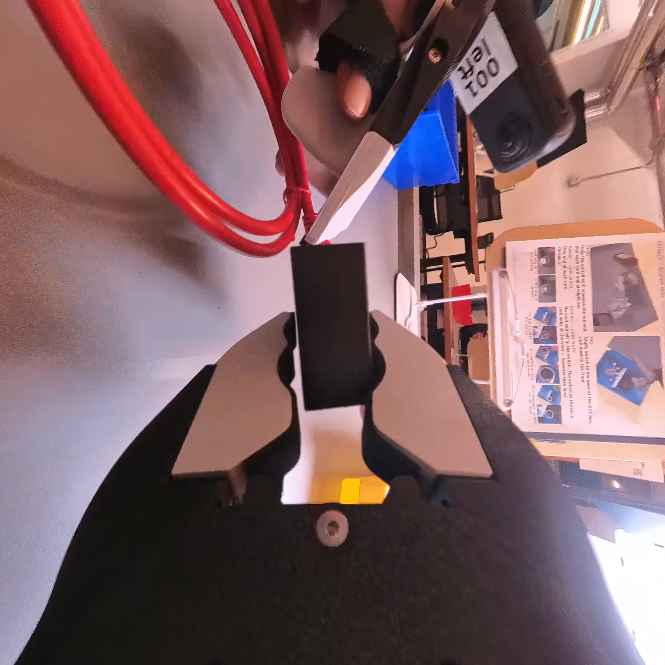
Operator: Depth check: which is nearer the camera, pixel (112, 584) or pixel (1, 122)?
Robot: Pixel (112, 584).
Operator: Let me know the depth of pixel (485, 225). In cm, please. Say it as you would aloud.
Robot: Three hundred ninety-eight centimetres.
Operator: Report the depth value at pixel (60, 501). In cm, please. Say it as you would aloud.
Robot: Nine centimetres.
